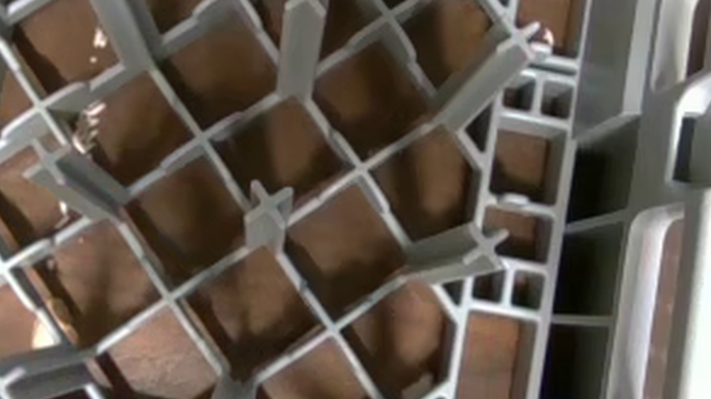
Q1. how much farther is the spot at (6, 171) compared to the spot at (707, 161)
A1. Roughly 6.3 centimetres.

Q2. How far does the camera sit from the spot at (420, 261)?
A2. Roughly 26.0 centimetres.

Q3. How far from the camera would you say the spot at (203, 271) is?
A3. Roughly 27.0 centimetres.

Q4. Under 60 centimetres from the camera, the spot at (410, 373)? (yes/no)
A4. Yes.

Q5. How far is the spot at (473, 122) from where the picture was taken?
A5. Roughly 28.4 centimetres.

